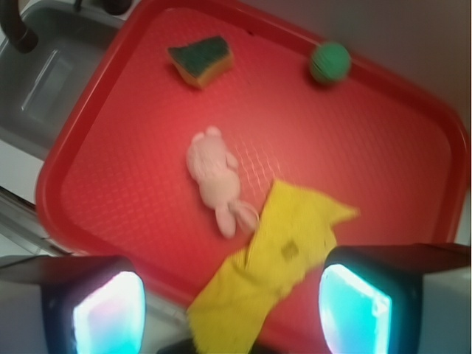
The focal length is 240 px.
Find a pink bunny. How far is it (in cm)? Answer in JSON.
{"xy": [212, 165], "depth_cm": 23.2}
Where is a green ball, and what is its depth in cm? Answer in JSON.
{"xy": [330, 63], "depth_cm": 25.1}
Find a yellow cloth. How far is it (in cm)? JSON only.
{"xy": [293, 240], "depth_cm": 24.4}
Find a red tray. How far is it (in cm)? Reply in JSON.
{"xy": [369, 140], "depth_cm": 27.1}
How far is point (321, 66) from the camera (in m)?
0.254
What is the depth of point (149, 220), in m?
0.247
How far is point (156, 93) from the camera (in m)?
0.265
